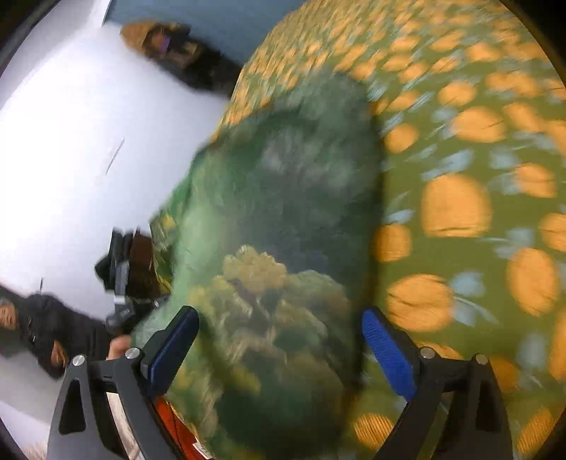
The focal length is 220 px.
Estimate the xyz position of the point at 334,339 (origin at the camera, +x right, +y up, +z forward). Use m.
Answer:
(0.028, -0.048, 0.102)

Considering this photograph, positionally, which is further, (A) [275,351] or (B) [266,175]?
(B) [266,175]

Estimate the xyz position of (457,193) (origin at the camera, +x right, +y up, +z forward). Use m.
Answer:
(0.115, 0.033, 0.103)

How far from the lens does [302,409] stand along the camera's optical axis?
89mm

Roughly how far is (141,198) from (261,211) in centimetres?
171.7

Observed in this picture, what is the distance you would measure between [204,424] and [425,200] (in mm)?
200

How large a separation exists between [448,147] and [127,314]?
0.424 metres

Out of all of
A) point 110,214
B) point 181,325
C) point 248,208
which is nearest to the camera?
point 181,325

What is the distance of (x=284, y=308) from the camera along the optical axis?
10.2cm

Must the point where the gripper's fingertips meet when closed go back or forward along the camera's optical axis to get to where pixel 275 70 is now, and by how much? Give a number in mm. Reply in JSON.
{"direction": "forward", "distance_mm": 339}

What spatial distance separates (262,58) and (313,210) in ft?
2.811

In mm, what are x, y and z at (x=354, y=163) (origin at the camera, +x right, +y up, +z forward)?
(48, 52, 127)

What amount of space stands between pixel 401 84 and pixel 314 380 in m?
0.268

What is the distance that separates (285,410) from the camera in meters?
0.088

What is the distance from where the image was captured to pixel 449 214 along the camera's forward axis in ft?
0.345

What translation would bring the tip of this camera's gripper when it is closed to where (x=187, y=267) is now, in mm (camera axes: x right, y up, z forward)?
(-63, 21, 8)

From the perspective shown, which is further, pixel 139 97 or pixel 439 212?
pixel 139 97

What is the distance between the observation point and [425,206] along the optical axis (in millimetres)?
119

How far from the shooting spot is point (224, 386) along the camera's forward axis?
95 mm

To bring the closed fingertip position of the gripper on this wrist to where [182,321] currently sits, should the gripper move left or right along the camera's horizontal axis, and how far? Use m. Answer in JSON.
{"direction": "left", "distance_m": 0.050}

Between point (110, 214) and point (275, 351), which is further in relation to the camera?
point (110, 214)

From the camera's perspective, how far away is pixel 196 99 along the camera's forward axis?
5.831 ft

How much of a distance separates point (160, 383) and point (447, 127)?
0.236 m

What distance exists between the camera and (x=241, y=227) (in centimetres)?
12.2

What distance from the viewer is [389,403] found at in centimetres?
9.3

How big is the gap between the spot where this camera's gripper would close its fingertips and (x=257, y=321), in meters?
0.030

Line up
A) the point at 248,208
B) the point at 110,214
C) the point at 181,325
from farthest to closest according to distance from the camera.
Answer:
the point at 110,214
the point at 248,208
the point at 181,325
